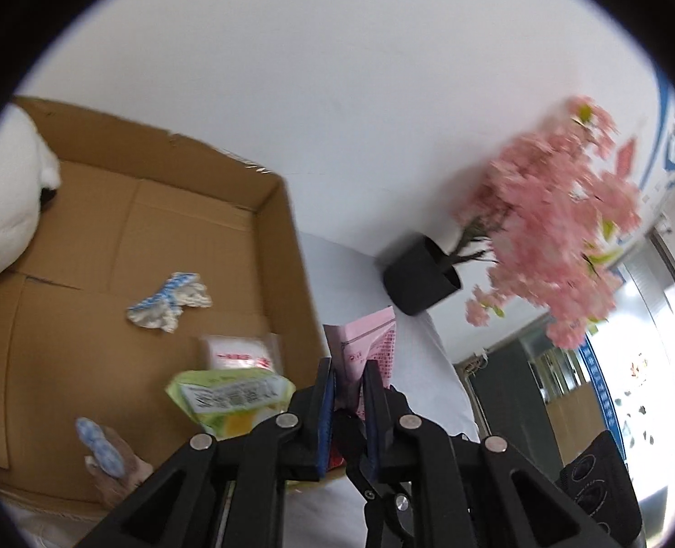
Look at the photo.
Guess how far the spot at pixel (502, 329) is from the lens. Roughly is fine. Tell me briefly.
Roughly 151 cm.

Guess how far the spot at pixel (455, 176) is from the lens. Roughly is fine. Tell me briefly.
Roughly 41 cm.

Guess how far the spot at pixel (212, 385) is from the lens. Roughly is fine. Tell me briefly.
Roughly 15 cm.

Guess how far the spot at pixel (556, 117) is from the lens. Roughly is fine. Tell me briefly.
Roughly 32 cm.

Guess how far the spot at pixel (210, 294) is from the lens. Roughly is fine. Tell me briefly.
Roughly 25 cm.

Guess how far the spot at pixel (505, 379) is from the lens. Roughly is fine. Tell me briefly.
Roughly 176 cm.

